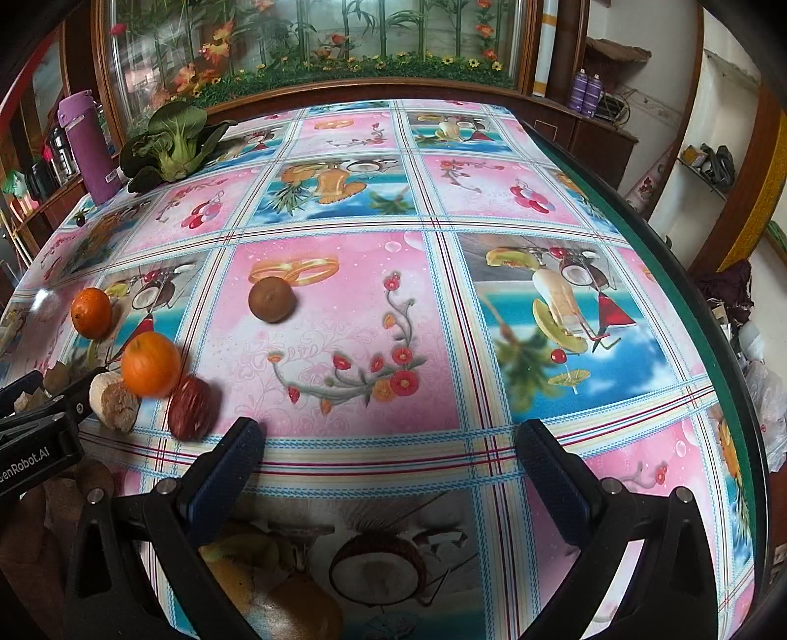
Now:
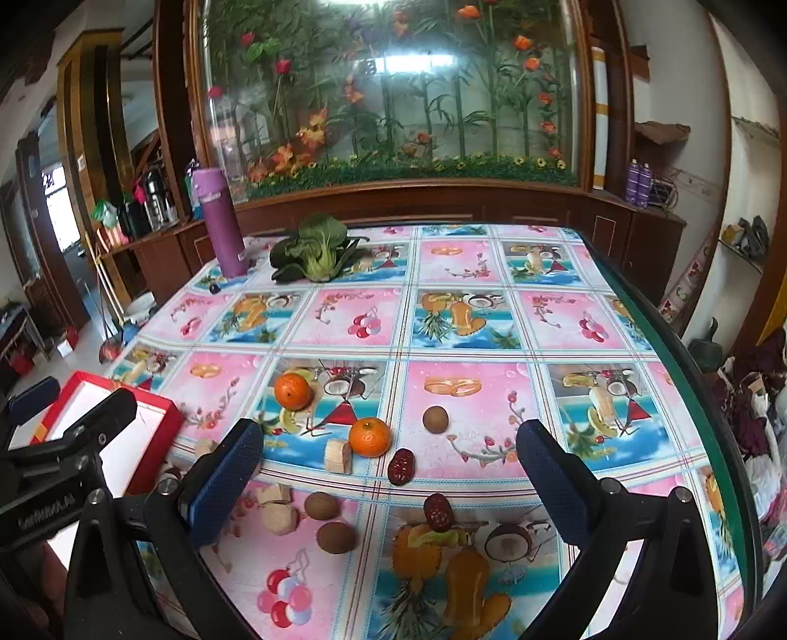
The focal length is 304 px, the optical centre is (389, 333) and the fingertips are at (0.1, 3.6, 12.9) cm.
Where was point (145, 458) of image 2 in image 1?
out of view
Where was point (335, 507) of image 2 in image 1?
[114, 485]
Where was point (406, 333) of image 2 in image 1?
[248, 211]
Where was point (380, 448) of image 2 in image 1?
[157, 381]
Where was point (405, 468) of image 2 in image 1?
[184, 413]
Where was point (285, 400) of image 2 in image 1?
[77, 326]
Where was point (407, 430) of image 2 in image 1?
[210, 349]
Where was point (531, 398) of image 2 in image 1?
[427, 283]
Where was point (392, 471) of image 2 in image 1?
[171, 418]
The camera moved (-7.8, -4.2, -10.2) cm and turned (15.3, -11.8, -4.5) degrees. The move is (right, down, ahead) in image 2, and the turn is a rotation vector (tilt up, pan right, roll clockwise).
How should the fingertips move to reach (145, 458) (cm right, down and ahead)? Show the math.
Same point in image 1: out of view, so can't triangulate
Depth: about 19.3 cm
Right of the camera: about -22.5 cm
Down from the camera: about 11.5 cm
From the fingertips = (right, down, depth) - fingertips = (-22.5, 11.5, 19.3) - (0.1, 3.6, 12.9) = (-22.6, 7.9, 6.4) cm
Would the fingertips close on that exact spot? no
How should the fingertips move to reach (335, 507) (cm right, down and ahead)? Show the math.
Same point in image 1: (114, 485)
Lens distortion: too large to triangulate
Depth: about 18.5 cm
Right of the camera: about -3.8 cm
Down from the camera: about 12.2 cm
From the fingertips = (right, down, depth) - fingertips = (-3.8, 12.2, 18.5) - (0.1, 3.6, 12.9) = (-3.9, 8.6, 5.6) cm
Would the fingertips close on that exact spot? no
